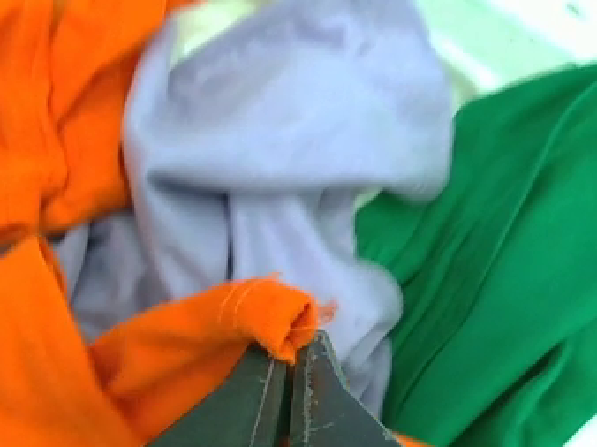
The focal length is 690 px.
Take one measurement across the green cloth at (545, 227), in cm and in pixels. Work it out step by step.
Physical span ≈ 13.8 cm
Endpoints: (522, 83), (579, 428)
Apparent span = √((579 - 522)² + (428 - 83)²) = 350 px
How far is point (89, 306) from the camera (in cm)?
23.8
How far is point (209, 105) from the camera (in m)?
0.268
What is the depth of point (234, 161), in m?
0.243
